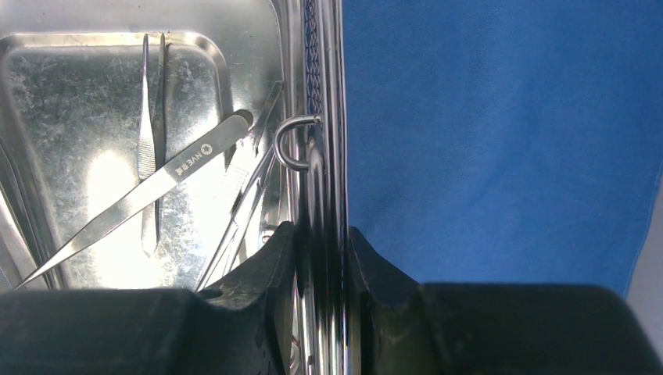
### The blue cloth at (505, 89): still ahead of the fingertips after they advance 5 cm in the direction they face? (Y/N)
Y

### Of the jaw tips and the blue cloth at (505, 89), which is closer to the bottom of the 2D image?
the jaw tips

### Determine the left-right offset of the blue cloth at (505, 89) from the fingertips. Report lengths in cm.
right 9.1

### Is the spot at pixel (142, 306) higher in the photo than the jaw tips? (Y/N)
N

